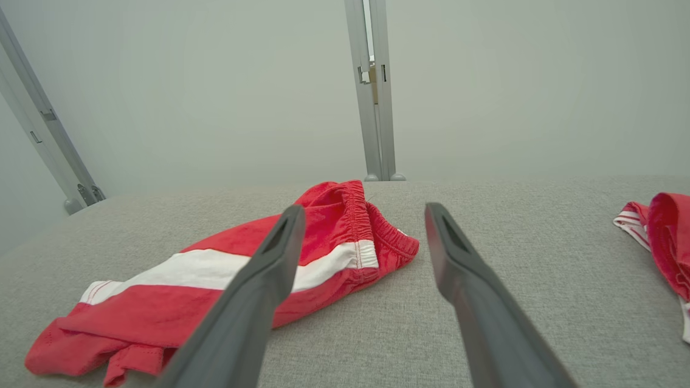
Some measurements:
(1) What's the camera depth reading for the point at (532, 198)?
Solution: 14 in.
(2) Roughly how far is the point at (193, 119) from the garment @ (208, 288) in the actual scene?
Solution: 29 in.
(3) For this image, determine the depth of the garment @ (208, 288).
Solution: 9 in.
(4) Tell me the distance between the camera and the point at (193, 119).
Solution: 32 in.
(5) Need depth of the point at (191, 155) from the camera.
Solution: 35 in.
